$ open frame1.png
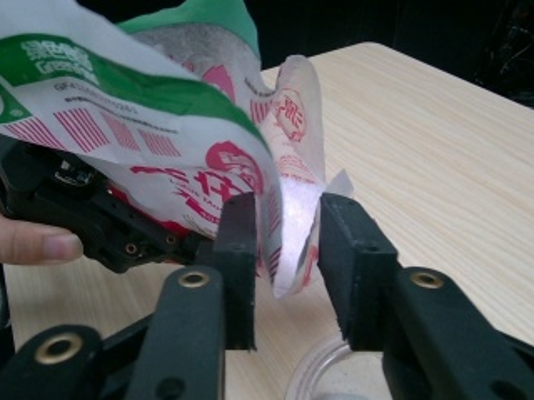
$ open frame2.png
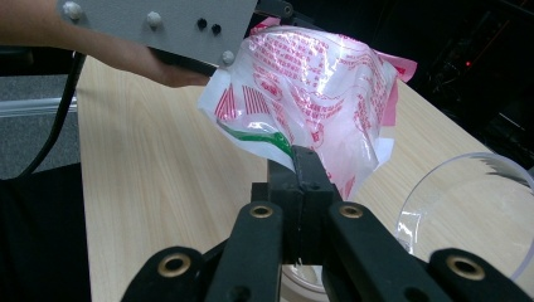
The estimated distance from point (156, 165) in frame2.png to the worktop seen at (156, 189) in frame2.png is 33 mm.
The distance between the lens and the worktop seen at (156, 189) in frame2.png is 283 mm.
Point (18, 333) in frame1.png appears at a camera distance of 246 mm.
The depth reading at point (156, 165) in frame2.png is 304 mm.
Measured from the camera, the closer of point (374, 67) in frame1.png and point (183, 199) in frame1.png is point (183, 199) in frame1.png.
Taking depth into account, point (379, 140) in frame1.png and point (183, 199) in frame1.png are 308 mm apart.
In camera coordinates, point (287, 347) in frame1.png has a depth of 243 mm.
